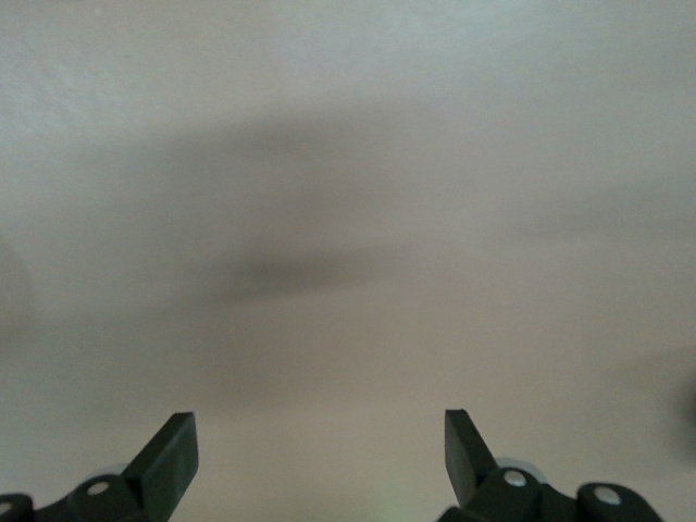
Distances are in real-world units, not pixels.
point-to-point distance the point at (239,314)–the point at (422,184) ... 20.5 cm
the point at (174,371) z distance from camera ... 42.6 cm
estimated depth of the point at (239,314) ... 39.6 cm
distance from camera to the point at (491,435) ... 44.5 cm
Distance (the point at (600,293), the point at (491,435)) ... 18.8 cm
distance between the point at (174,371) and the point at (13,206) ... 20.6 cm
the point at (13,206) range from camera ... 35.9 cm
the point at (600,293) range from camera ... 37.1 cm
